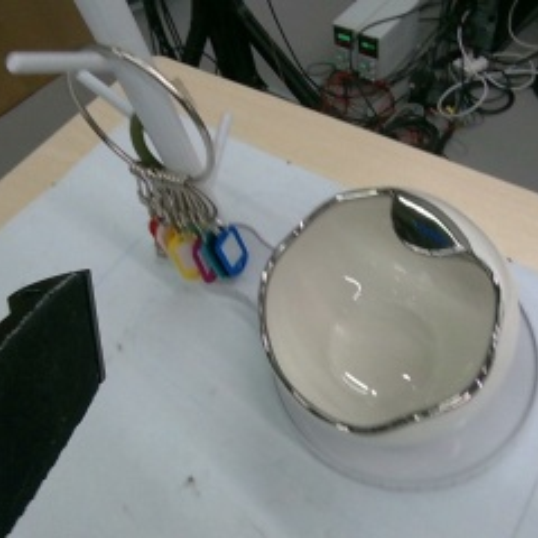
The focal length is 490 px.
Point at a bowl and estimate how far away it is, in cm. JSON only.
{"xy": [397, 341], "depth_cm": 30.7}
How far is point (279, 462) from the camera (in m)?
0.30
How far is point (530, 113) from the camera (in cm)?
126.8
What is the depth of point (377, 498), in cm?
27.9
